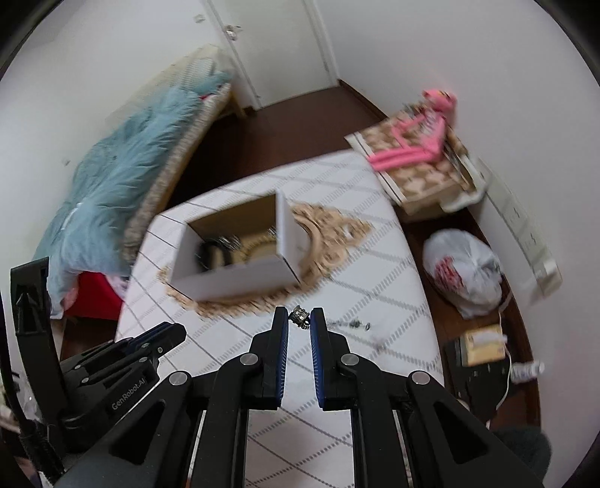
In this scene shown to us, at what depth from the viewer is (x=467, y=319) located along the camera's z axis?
545mm

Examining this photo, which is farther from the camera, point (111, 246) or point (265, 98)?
point (265, 98)

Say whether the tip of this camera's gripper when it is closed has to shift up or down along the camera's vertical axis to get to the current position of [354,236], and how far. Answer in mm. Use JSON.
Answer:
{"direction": "up", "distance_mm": 63}

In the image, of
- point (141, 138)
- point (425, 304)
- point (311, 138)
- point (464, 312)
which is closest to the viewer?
point (425, 304)

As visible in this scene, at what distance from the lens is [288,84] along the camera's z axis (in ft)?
6.15

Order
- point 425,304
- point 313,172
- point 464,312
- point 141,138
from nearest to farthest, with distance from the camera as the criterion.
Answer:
point 425,304
point 313,172
point 464,312
point 141,138

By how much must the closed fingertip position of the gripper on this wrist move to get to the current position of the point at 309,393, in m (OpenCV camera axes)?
(0.011, 0.116, 0.095)

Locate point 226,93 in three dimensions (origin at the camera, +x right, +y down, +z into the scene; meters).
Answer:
(-0.586, -1.322, 1.491)

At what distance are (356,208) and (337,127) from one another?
51.24 inches

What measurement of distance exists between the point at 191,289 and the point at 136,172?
625mm

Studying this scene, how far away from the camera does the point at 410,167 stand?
2.187 ft

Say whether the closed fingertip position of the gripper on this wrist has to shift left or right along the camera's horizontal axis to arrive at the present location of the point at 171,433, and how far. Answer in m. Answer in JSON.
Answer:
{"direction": "left", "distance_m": 0.035}

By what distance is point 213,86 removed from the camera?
54.52 inches

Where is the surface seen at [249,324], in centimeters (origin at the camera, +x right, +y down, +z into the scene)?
(-6.5, 9.2, 29.4)

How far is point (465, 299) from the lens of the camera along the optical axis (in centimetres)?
50.0

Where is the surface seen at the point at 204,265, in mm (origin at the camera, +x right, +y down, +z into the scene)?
(-153, 17, 358)

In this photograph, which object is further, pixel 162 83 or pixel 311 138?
pixel 162 83

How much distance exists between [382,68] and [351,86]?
2.880 feet

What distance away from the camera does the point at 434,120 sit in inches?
21.91

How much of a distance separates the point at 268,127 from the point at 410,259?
5.902 feet

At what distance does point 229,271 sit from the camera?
268 mm

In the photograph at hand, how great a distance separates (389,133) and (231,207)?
0.74 meters

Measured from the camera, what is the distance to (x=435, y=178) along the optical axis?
603 mm

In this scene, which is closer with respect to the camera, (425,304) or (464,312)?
(425,304)

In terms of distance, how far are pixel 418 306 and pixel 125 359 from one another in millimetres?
289

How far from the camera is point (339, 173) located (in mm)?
404

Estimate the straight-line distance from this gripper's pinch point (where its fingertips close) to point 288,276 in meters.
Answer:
0.16
